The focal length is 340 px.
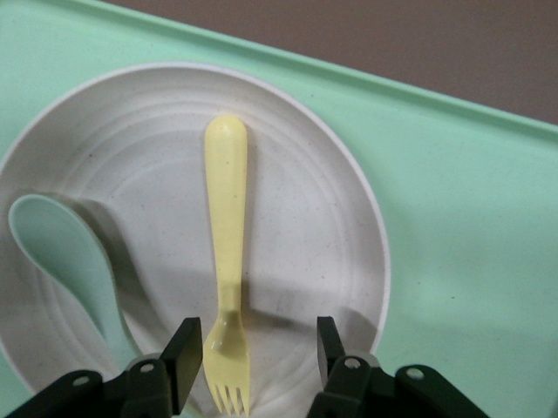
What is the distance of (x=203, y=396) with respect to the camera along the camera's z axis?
0.187m

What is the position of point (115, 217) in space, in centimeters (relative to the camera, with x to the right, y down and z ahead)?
(-9.0, 0.4, 18.2)

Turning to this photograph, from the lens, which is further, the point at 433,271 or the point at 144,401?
the point at 433,271

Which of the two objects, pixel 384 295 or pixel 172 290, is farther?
pixel 172 290

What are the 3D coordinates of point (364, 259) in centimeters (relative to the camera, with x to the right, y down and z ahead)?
(4.1, 2.5, 16.7)

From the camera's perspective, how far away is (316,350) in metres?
0.183

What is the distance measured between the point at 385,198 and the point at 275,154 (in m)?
0.062

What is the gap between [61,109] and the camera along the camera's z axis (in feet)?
0.508

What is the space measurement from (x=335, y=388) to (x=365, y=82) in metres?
0.139

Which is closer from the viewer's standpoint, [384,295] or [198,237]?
[384,295]

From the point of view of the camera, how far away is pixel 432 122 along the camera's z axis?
17.2 cm

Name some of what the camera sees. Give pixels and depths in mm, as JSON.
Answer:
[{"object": "tray", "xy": [471, 227], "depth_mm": 176}, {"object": "plate", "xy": [323, 260], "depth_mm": 179}, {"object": "fork", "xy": [227, 260], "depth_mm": 172}]

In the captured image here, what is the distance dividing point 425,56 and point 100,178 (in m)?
0.181

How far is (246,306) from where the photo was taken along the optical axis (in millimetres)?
183

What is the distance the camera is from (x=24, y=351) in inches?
6.88

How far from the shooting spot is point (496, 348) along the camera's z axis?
18.3cm

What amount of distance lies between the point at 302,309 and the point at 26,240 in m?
0.146

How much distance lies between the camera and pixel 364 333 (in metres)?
0.166
